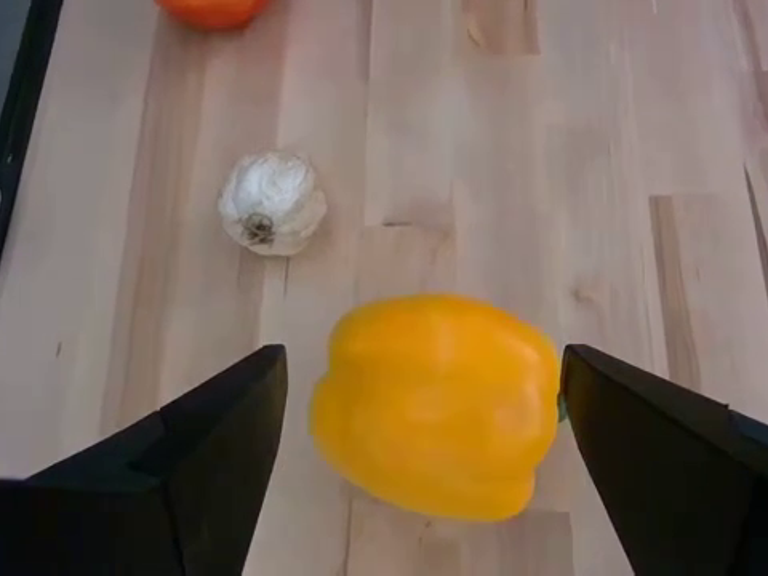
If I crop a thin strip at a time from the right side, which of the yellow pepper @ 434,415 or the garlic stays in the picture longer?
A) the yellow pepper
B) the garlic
B) the garlic
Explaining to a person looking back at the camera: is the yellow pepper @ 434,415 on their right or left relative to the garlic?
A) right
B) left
B) left
